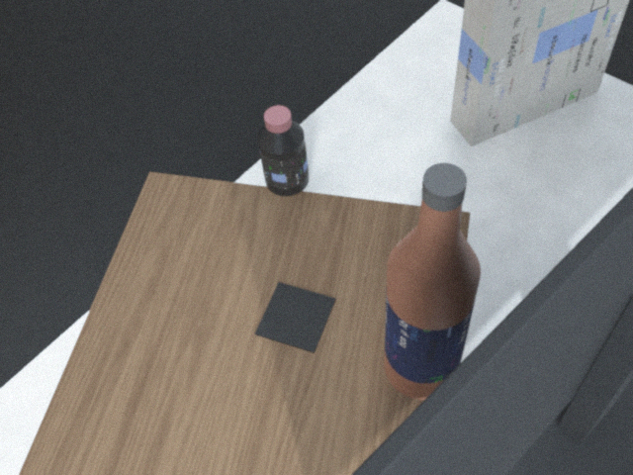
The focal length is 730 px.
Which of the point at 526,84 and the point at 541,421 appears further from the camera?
the point at 526,84

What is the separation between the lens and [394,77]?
99.0cm

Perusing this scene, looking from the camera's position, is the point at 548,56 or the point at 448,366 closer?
the point at 448,366

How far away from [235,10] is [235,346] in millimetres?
1579

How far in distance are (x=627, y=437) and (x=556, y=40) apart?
43.6 cm

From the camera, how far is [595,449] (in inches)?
26.68

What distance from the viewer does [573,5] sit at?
791 millimetres

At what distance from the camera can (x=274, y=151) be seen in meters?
0.821

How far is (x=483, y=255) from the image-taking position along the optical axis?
818 mm

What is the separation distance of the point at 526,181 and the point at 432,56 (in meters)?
0.245

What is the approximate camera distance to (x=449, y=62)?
999 mm

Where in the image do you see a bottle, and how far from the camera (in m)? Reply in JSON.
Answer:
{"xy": [283, 152], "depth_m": 0.820}

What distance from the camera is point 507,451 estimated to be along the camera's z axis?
507 mm

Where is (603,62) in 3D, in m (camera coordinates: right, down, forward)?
(0.357, -0.217, 0.902)

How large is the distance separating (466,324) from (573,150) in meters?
0.377

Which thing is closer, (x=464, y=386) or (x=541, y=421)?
(x=464, y=386)

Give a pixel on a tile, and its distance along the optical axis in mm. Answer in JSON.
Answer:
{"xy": [296, 317], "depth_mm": 786}

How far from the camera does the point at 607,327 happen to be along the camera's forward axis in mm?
499

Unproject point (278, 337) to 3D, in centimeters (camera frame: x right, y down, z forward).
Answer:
(-4.1, 10.7, 77.3)
